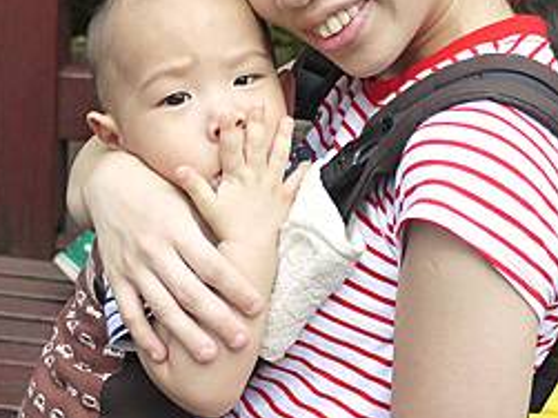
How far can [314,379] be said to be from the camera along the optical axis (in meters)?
1.34

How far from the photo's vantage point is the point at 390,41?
131cm

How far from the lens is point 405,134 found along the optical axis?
1.26 meters

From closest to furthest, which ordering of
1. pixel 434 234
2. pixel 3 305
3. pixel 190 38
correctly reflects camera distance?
1. pixel 434 234
2. pixel 190 38
3. pixel 3 305

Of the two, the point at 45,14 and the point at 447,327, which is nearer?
the point at 447,327

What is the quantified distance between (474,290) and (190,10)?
452mm

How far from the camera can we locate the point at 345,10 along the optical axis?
130 centimetres

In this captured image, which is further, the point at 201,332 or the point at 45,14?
the point at 45,14

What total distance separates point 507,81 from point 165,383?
429mm

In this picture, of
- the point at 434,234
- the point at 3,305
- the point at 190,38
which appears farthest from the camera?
the point at 3,305

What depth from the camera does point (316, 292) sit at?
1299mm

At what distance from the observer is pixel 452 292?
3.91 feet

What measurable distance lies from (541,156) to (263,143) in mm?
304

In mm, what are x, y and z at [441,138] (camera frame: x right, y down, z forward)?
(138, -60, 1214)

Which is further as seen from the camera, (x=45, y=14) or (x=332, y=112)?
(x=45, y=14)

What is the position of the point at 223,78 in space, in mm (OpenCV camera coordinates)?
(-57, -133, 1447)

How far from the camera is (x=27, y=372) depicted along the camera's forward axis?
8.44 feet

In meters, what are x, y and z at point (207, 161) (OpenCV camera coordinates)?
(-0.07, -0.05, 1.43)

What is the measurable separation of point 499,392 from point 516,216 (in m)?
0.15

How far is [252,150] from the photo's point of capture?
4.57 feet

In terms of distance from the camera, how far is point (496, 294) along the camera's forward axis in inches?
47.1

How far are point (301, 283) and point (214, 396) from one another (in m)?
0.14

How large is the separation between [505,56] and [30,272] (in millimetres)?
1883
